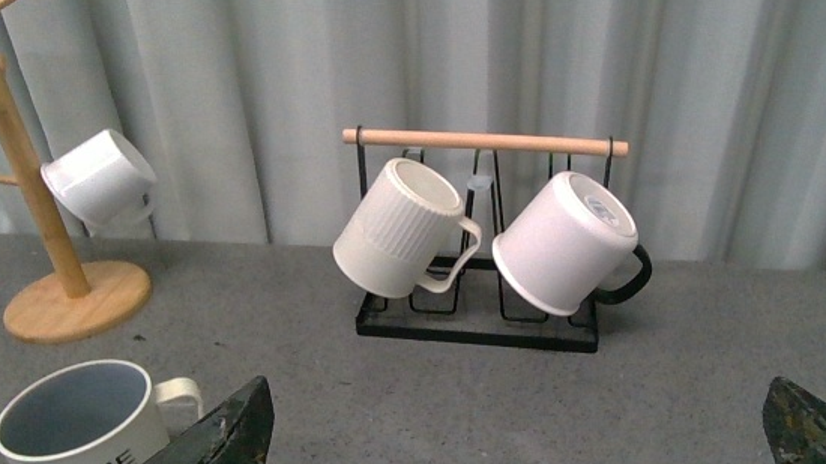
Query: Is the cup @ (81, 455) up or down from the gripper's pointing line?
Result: Down
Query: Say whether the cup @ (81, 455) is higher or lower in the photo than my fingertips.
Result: Lower
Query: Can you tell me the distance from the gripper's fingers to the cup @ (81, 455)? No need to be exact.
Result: Roughly 32 centimeters
